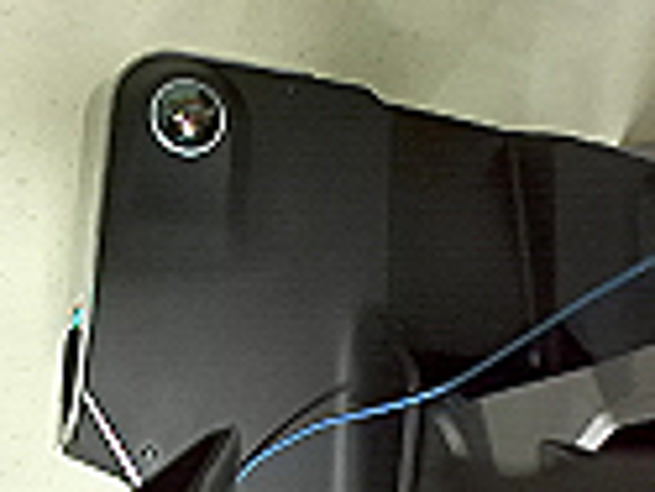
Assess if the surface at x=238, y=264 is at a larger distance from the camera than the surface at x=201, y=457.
Yes.
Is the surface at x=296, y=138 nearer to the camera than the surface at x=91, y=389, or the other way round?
The surface at x=91, y=389.
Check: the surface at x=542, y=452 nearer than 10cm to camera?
No.
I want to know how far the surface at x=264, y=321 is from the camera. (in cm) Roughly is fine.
36cm.
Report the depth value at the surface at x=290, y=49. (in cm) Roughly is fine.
68cm.
